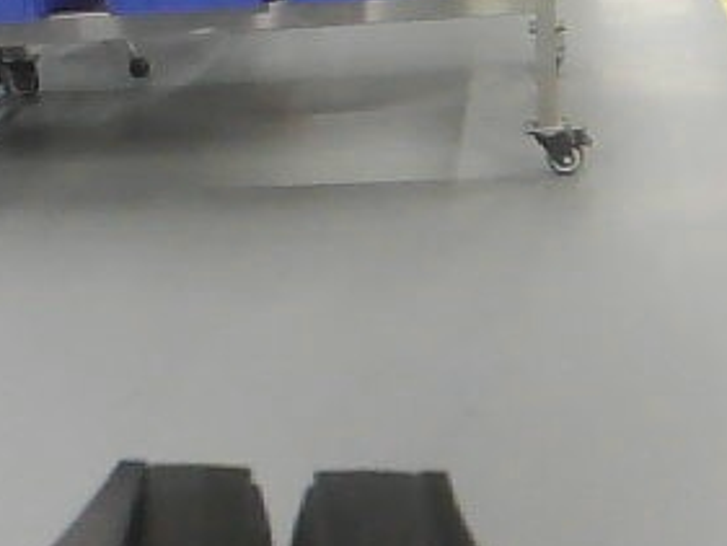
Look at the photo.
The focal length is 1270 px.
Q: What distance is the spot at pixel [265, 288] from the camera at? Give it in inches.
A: around 89.4 in
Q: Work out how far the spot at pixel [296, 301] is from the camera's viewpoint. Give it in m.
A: around 2.219 m
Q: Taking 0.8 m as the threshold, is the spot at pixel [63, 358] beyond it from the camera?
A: yep
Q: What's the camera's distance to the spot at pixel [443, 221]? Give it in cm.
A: around 245.4 cm
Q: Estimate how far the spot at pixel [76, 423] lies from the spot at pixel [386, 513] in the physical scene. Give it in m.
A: around 1.882 m
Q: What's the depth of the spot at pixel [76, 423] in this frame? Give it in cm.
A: around 192.1 cm
